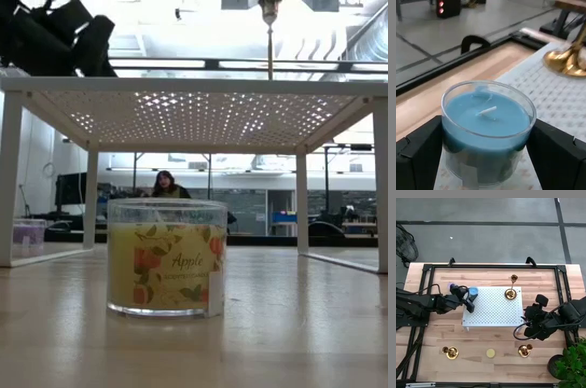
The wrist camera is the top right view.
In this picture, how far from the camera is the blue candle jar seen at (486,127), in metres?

Approx. 0.089m.

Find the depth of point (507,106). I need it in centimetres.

Approx. 10.5cm.

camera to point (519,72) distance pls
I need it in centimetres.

Approx. 22.9cm.

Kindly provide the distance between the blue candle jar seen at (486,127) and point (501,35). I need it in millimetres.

Approx. 3099mm.

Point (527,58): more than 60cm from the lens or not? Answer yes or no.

No.

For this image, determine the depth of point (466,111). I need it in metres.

Approx. 0.095m.

